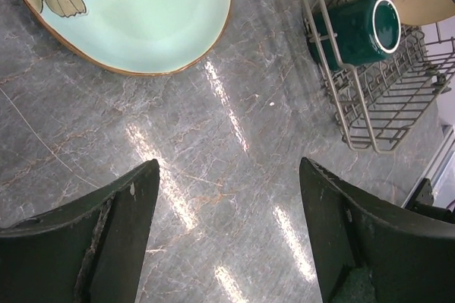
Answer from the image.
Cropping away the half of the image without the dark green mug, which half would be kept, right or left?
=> right
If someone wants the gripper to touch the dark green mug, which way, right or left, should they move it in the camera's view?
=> right
